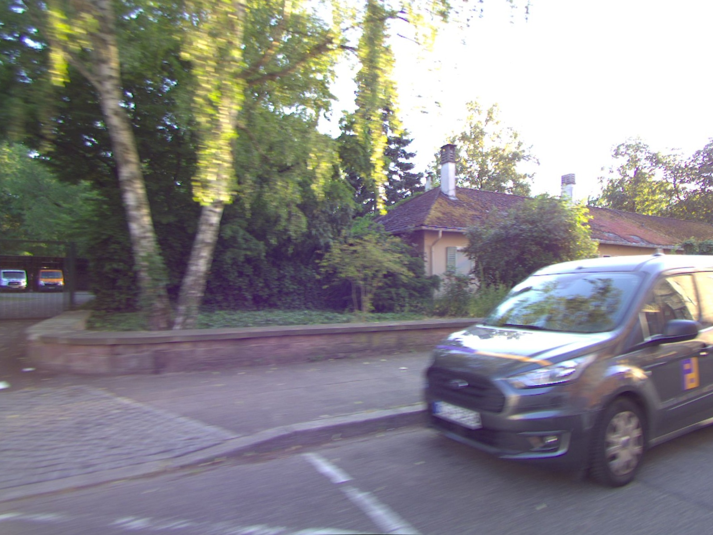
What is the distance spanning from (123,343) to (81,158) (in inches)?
481

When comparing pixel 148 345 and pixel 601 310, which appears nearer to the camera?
pixel 601 310

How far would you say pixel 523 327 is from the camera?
387 centimetres

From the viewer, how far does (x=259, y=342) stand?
6849mm

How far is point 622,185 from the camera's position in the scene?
4517 centimetres

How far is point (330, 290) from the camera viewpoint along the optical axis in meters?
15.7

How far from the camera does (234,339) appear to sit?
665cm

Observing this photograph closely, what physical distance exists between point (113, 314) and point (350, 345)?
7240 mm

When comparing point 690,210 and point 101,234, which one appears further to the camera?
point 690,210

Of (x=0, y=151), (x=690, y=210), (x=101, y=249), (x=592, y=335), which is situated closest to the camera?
(x=592, y=335)

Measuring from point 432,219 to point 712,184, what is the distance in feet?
115

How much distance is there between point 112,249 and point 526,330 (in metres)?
11.6

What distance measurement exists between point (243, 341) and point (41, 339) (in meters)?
2.69

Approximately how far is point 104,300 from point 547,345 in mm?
12331

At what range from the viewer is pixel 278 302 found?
1455 centimetres

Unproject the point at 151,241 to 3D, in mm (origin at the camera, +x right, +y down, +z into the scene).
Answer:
(-3376, -403, 7341)

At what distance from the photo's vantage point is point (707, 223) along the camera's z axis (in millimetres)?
36728

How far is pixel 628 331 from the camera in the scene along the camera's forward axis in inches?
139

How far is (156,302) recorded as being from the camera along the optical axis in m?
7.32

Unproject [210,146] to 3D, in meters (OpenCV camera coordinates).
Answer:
(-1.68, -1.34, 5.14)

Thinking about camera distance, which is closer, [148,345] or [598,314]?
[598,314]

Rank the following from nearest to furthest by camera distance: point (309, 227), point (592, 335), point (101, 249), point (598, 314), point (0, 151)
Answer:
point (592, 335)
point (598, 314)
point (101, 249)
point (309, 227)
point (0, 151)

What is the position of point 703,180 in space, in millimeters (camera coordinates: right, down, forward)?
(30920, -7410, 38134)
